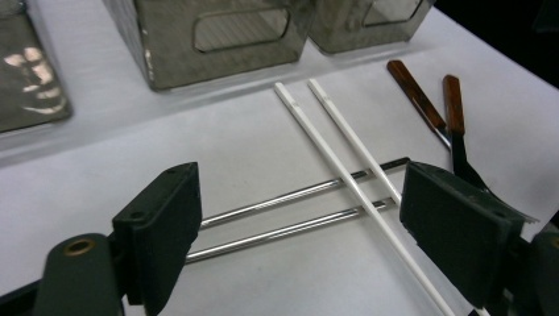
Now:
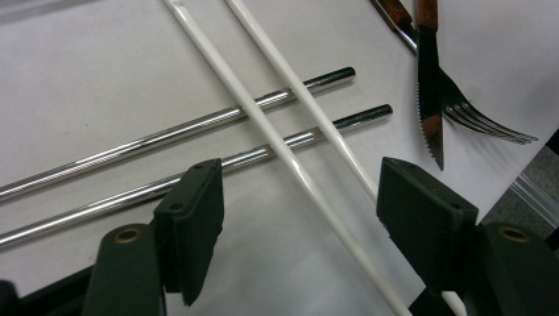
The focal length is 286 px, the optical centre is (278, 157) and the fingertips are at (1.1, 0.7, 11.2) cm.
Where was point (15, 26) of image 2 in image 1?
[195, 111]
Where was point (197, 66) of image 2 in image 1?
[307, 147]
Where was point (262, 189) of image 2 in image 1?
[356, 236]
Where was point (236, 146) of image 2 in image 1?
[338, 205]
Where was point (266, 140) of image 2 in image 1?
[357, 203]
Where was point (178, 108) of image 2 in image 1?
[299, 176]
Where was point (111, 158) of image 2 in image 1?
[263, 206]
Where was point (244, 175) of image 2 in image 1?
[344, 226]
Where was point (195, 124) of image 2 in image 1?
[311, 188]
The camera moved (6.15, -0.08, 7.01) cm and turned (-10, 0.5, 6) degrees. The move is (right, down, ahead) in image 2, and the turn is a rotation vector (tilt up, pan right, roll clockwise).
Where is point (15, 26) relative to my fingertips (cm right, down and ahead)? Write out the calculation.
In image 1: (195, 111)
Lens distortion: small
Corrected for the turn = (195, 111) rotated by (10, -0.5, -6) degrees = (181, 67)
Parallax in x = 181 - 15 = 166 px
Pixels from centre = 181 - 278 = -97 px
Depth = (focal length × move right - pixels from centre × move ahead) / parallax = (286 × 6.15 - (-97) × 7.01) / 166 = (1758.9 - (-679.97)) / 166 = 2438.87 / 166 = 14.7 cm
Right of the camera = (x - centre x) × depth / focal length = (15 - 278) × 14.7 / 286 = -13.5 cm
Down from the camera = (y - centre y) × depth / focal length = (26 - 157) × 14.7 / 286 = -6.7 cm
From the fingertips = (right, down, depth) - fingertips = (-13.5, -6.7, 14.7) - (1.1, 0.7, 11.2) = (-14.6, -7.4, 3.5) cm
Between the fingers? no
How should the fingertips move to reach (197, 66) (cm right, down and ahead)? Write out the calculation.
In image 1: (307, 147)
Lens distortion: small
Corrected for the turn = (307, 147) rotated by (10, -0.5, -6) degrees = (301, 93)
Parallax in x = 301 - 197 = 104 px
Pixels from centre = 301 - 278 = 23 px
Depth = (focal length × move right - pixels from centre × move ahead) / parallax = (286 × 6.15 - 23 × 7.01) / 104 = (1758.9 - 161.23) / 104 = 1597.67 / 104 = 15.4 cm
Right of the camera = (x - centre x) × depth / focal length = (197 - 278) × 15.4 / 286 = -4.4 cm
Down from the camera = (y - centre y) × depth / focal length = (66 - 157) × 15.4 / 286 = -4.9 cm
From the fingertips = (right, down, depth) - fingertips = (-4.4, -4.9, 15.4) - (1.1, 0.7, 11.2) = (-5.5, -5.6, 4.2) cm
Between the fingers? no
